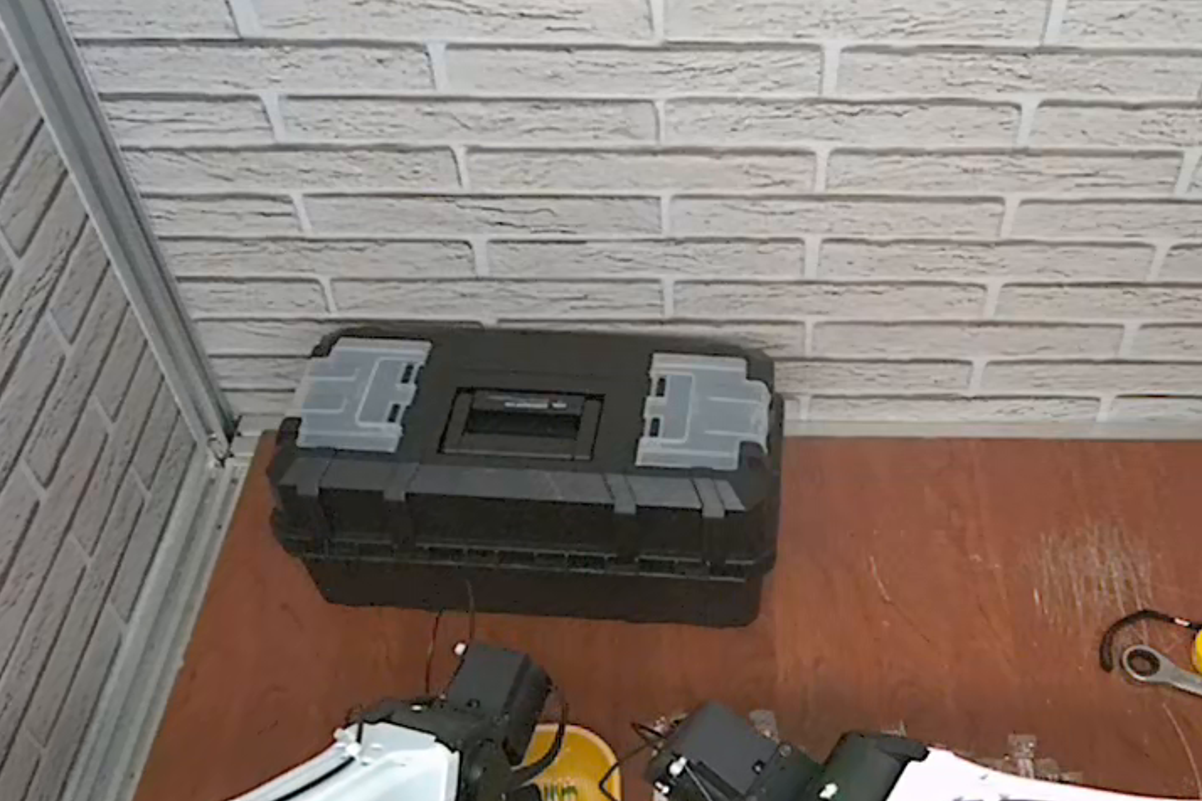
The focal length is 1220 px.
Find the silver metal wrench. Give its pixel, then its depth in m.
(1150, 667), 1.053 m
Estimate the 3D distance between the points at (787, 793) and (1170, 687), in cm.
50.1
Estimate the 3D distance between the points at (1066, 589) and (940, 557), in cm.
11.7
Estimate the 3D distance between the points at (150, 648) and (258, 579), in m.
0.127
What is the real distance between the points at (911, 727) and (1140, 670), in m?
0.210
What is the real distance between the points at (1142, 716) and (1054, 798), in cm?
49.7
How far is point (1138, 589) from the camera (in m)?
1.112
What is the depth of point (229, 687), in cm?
104.4
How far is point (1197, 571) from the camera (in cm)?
112.6
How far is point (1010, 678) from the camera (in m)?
1.050
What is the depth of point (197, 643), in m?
1.070
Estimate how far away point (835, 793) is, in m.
0.631
